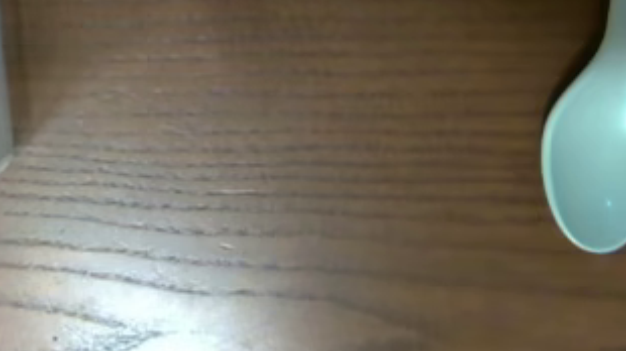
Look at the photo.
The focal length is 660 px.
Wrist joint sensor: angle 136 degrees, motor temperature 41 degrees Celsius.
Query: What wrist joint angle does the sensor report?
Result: The sensor reports a wrist joint angle of 136 degrees.
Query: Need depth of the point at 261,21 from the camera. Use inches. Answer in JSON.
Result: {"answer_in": 7.3}
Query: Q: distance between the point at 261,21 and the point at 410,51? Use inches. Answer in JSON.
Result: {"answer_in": 1.7}
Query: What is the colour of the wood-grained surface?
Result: Brown.
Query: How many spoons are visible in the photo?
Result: One.
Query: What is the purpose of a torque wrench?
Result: A torque wrench is used to tighten a fastener to a specified torque.
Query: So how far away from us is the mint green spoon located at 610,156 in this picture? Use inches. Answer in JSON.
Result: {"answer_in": 7.7}
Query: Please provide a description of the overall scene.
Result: The photo shows a brown wood-grained surface with a pale, light-green spoon partly visible at the right edge. A small part of a greyish object appears at the left edge, and bright light reflects off the surface at the lower left.
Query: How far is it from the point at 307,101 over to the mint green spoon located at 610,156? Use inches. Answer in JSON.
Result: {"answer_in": 3.3}
